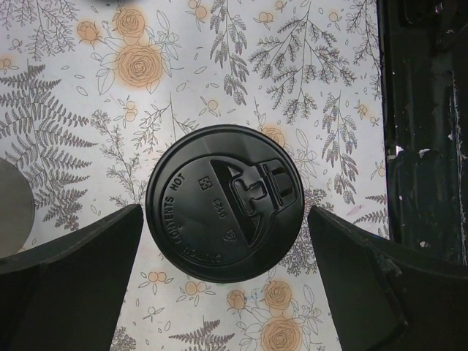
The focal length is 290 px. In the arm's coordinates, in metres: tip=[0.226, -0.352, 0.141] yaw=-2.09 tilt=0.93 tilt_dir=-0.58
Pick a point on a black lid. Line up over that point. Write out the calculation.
Black lid: pixel (224, 197)
Where the gripper would land: (225, 212)
Gap right in the image ≈ 0.000 m
Gap up in the image ≈ 0.008 m
Image right, in the arm's axes = (cos(yaw), sin(yaw)) = (cos(-2.09), sin(-2.09)) = (-0.496, -0.868)
Image up, in the arm's axes = (-sin(yaw), cos(yaw)) = (0.868, -0.496)
Move = gap right * image right + gap up * image up = 0.000 * (-0.496, -0.868) + 0.008 * (0.868, -0.496) = (0.007, -0.004) m
Goal = tip + move = (0.226, -0.352) + (0.007, -0.004) = (0.233, -0.356) m
Length of the move = sqrt(0.007^2 + (-0.004)^2) = 0.008 m
Lined up to begin with (within 0.02 m)? 0.008 < 0.02, so yes
